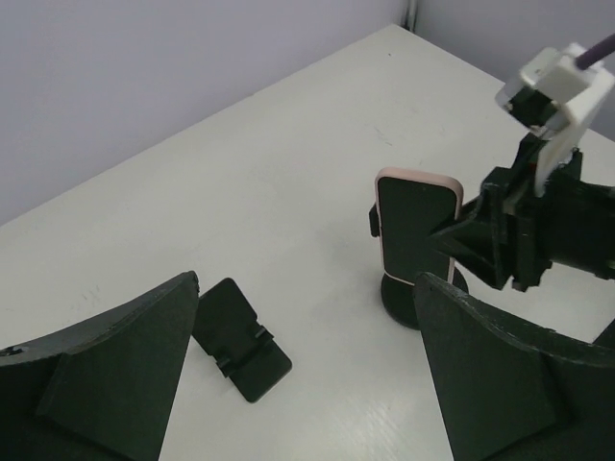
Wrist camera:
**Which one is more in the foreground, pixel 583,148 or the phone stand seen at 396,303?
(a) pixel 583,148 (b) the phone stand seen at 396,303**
b

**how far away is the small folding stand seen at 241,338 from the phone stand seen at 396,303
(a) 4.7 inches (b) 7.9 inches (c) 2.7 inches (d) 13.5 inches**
b

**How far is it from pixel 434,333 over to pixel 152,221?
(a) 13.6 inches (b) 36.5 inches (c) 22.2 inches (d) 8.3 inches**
c

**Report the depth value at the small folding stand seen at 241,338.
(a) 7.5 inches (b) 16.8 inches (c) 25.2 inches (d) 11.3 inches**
b

